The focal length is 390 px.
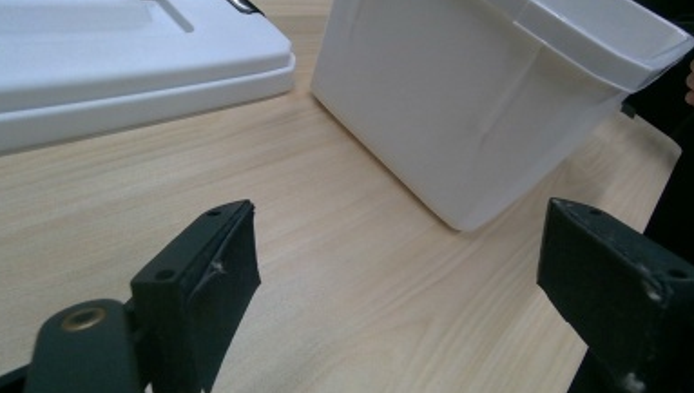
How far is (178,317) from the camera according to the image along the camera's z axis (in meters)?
0.066

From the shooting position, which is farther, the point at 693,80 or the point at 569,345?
the point at 693,80

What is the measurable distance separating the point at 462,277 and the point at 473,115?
0.103m

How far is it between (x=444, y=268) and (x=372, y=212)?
0.060 m

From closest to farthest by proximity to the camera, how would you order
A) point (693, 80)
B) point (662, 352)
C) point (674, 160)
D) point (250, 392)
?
point (662, 352)
point (250, 392)
point (693, 80)
point (674, 160)

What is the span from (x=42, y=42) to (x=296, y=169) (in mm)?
155

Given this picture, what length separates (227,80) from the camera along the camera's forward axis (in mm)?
272

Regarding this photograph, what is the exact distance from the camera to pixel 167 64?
24.2 centimetres

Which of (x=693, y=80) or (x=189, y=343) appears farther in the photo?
(x=693, y=80)

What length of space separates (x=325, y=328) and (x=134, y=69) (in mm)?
181

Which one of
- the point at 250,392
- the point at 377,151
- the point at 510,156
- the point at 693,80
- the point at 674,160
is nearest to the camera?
the point at 250,392

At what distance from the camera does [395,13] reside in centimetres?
24.0

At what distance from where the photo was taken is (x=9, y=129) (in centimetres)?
20.1

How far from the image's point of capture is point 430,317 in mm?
223

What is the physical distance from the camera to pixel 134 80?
9.13 inches

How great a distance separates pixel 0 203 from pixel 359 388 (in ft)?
0.614

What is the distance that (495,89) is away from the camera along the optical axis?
214 millimetres

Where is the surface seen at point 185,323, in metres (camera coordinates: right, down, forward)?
(-0.027, 0.021, 0.066)

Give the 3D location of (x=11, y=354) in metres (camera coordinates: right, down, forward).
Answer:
(-0.126, 0.059, 0.151)

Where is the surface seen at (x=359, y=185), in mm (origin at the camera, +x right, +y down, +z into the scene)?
(9, -8, 276)

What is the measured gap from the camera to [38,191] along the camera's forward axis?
0.196m

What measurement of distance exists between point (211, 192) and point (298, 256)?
6.3 cm

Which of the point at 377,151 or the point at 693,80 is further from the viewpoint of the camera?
the point at 693,80
